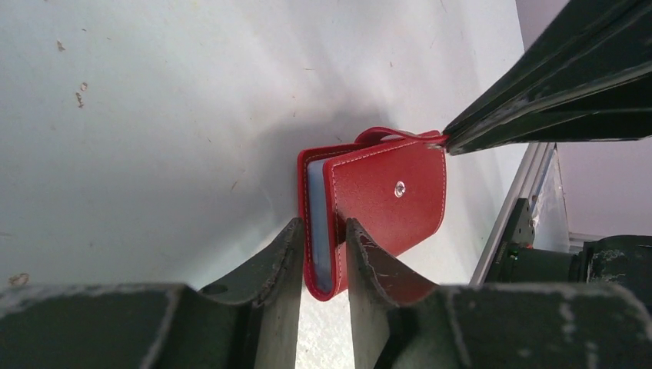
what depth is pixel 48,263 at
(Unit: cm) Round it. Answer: 10 cm
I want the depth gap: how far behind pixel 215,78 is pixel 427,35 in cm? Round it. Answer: 12 cm
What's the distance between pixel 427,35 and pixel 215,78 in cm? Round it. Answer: 19 cm
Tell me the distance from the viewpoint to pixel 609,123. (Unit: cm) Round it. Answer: 13 cm
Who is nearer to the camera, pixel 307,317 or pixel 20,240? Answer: pixel 20,240
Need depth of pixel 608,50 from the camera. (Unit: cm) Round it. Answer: 10 cm
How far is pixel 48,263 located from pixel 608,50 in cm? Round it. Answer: 18 cm
